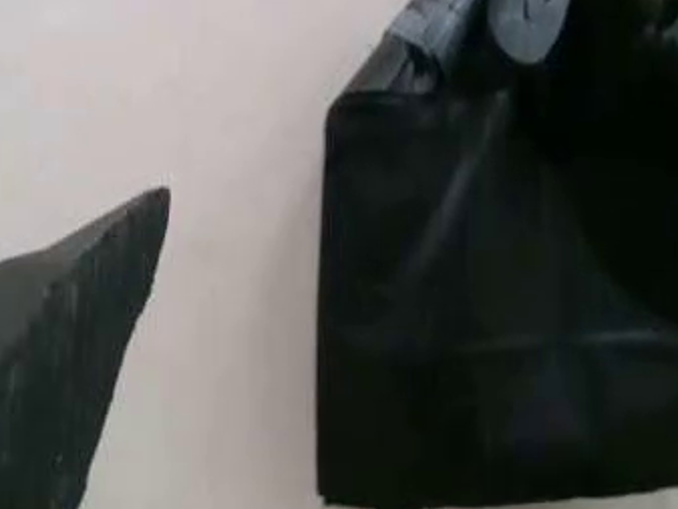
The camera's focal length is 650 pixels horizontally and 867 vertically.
Who is nearer to the camera, the point at 234,437 or the point at 662,109?

point at 662,109

How long would a straight line from the point at 620,151 to the point at 662,109 be in cm? Number only.

5

Estimate the distance that separates the point at 163,170 and the point at 419,113. Use cm. Number only.

20

What depth would a depth sensor at the camera report for the point at 163,170 in cm? Number only.

51

I need the actual distance from the point at 646,318 to the point at 546,276, not the on-screen one. Use cm. Number only.

9

Range to the point at 646,318 in cm? Number only.

49

Can you tell how far the point at 620,151 is from the camera in cm? Number only.

44

